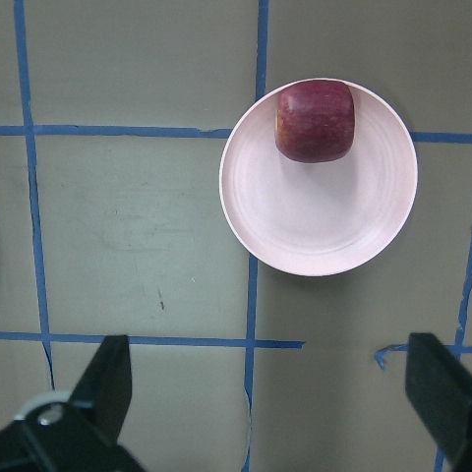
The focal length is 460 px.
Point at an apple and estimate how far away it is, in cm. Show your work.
Position in the image: (315, 127)
Endpoints: (315, 80), (315, 161)
Apparent size = 161 - 80 = 81 px
Physical size: about 7.1 cm
Distance from the camera = focal length * physical size / apparent size = 460 * 7.1 / 81 = 40.3 cm
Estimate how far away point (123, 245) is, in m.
0.507
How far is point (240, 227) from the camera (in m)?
0.479
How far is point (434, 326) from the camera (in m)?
0.523
